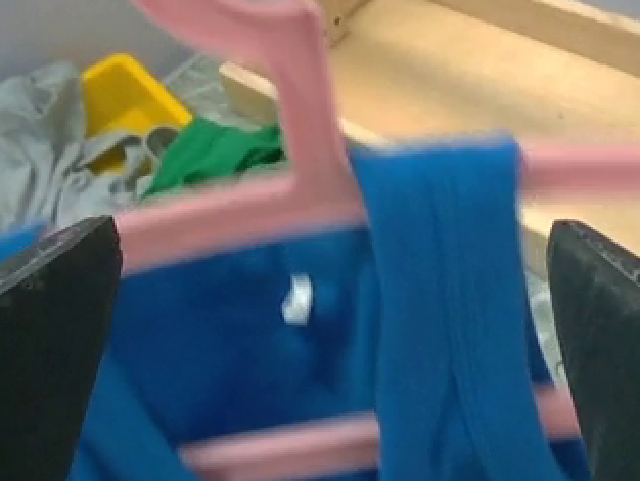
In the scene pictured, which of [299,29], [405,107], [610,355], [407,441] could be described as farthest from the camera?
[405,107]

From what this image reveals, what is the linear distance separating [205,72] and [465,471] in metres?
0.642

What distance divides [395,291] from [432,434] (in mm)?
54

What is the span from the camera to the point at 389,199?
0.718 feet

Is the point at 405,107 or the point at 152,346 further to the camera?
the point at 405,107

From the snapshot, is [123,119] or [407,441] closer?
[407,441]

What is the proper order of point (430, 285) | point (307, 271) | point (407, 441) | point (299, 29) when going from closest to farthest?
point (299, 29) → point (430, 285) → point (407, 441) → point (307, 271)

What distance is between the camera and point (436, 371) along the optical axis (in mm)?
246

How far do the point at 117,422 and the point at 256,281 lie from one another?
0.070 meters

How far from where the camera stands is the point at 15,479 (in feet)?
0.372

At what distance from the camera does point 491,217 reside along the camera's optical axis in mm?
221

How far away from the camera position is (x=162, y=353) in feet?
0.914

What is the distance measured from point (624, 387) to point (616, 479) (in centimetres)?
1.4

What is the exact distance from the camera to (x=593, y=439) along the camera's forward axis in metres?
0.125

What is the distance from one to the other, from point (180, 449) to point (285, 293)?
0.209ft

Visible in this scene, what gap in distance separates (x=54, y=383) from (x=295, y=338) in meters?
0.181

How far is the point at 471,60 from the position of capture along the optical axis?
2.446 ft

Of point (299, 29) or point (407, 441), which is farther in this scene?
point (407, 441)

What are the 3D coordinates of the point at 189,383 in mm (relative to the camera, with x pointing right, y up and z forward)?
(-45, -48, 287)

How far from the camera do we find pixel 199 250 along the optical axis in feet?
0.768

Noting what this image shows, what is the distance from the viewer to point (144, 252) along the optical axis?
0.766 feet

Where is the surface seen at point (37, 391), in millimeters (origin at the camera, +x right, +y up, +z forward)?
(-40, -21, 119)

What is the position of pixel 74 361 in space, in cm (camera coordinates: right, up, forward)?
(-3.9, -1.9, 13.3)
